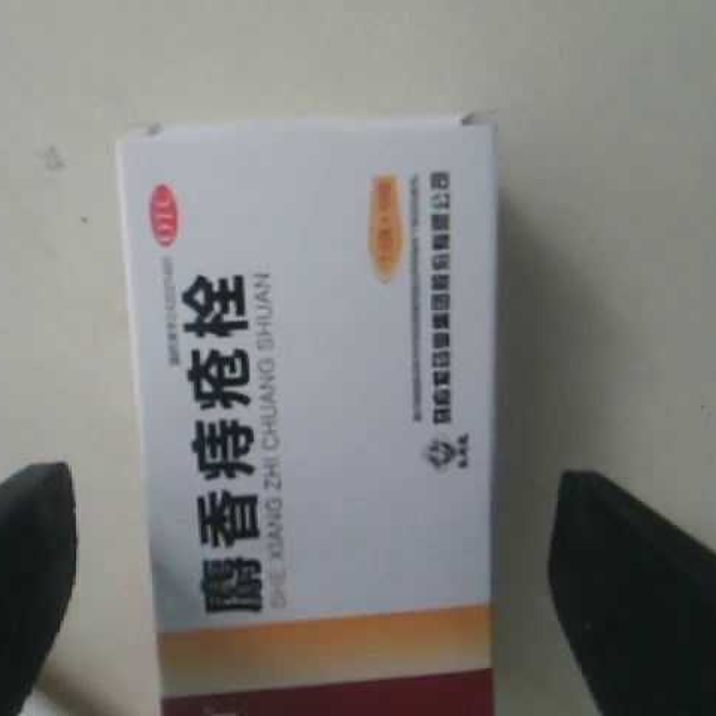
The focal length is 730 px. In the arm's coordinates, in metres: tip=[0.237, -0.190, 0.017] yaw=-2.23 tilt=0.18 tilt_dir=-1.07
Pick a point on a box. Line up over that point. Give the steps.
Box: at (312, 375)
Spot straight below the gripper: (326, 518)
Gap right in the image ≈ -0.003 m
Gap up in the image ≈ 0.025 m
Image right, in the arm's axes = (cos(yaw), sin(yaw)) = (cos(-2.23), sin(-2.23)) = (-0.612, -0.790)
Image up, in the arm's axes = (-sin(yaw), cos(yaw)) = (0.790, -0.612)
Move = gap right · image right + gap up · image up = -0.003 · (-0.612, -0.790) + 0.025 · (0.790, -0.612) = (0.022, -0.013) m
Goal = tip + move = (0.237, -0.190) + (0.022, -0.013) = (0.259, -0.203) m
Length of the move = √(0.022² + (-0.013)²) = 0.026 m
Already lined up (within 0.02 m)? 0.026 ≥ 0.02, so no
